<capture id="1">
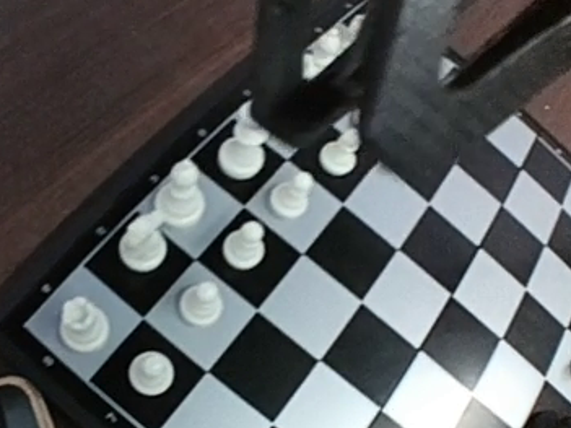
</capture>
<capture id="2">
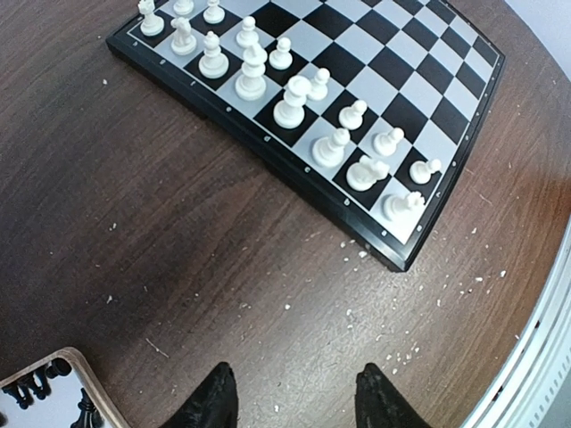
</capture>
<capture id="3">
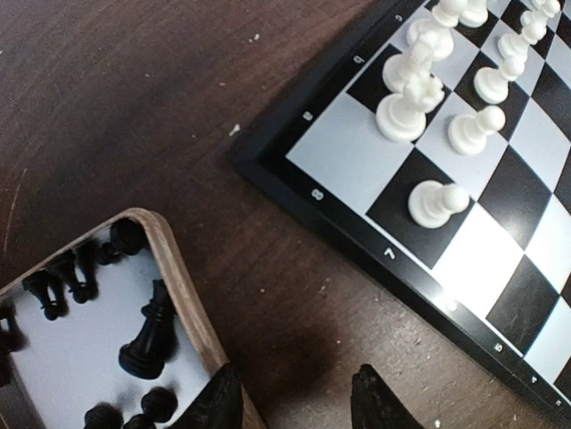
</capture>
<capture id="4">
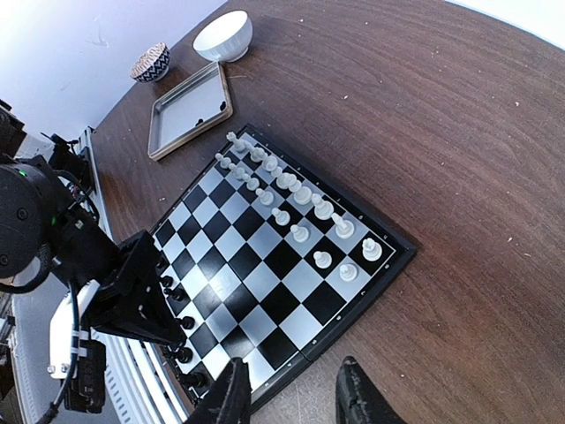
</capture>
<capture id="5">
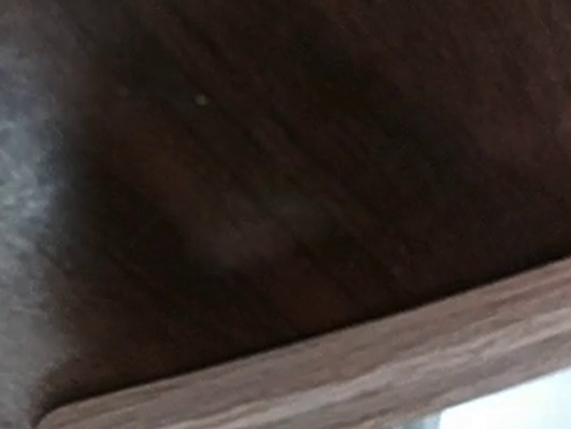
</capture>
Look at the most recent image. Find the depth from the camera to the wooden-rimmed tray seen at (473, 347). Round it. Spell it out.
Three inches.
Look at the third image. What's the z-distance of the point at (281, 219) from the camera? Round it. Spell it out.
Five inches.
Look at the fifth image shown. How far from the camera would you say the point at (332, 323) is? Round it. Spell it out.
Three inches.
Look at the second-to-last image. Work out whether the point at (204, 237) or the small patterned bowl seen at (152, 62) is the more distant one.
The small patterned bowl seen at (152, 62).
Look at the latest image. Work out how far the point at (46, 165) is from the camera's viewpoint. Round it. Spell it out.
Three inches.
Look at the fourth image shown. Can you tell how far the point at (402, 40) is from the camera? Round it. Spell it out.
Fifteen inches.
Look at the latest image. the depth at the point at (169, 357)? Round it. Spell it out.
Three inches.
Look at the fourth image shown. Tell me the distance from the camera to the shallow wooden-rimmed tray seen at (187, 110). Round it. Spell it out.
Twenty inches.
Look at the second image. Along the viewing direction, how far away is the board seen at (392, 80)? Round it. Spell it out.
Eight inches.
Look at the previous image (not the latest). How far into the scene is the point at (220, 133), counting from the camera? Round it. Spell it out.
Eighteen inches.
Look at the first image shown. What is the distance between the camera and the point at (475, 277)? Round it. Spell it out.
Ten inches.
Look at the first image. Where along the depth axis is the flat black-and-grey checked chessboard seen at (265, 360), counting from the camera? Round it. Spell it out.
Eight inches.
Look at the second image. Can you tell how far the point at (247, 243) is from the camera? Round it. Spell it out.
Seven inches.
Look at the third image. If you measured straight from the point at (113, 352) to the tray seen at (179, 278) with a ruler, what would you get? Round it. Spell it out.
Two inches.
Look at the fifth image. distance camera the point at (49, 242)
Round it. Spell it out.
Three inches.
